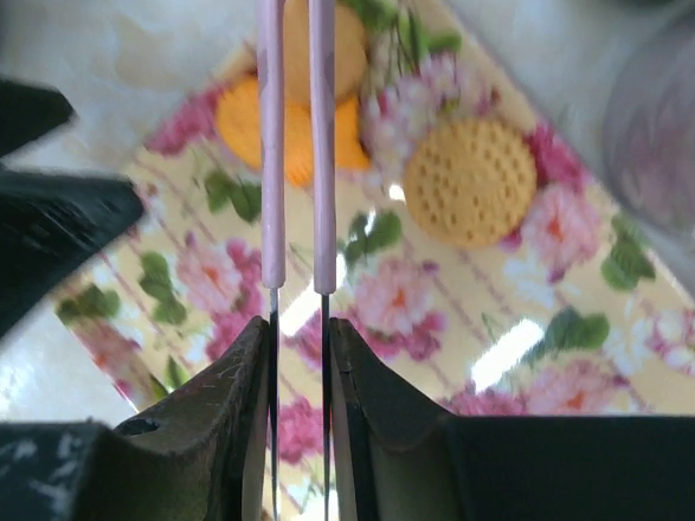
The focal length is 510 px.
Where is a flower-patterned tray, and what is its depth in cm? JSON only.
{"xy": [545, 325], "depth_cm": 20.0}
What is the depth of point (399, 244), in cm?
20.7
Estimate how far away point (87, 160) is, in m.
0.24
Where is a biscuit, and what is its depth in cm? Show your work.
Position in the image: (469, 185)
Endpoints: (405, 198), (535, 169)
Span in the image = √((535 − 405)² + (198 − 169)²) = 133 px
Real span ≈ 4.8 cm
Distance from the camera = focal length × real span / span in the image = 510 × 4.8 / 133 = 18.4 cm
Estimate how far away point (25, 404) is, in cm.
27.5
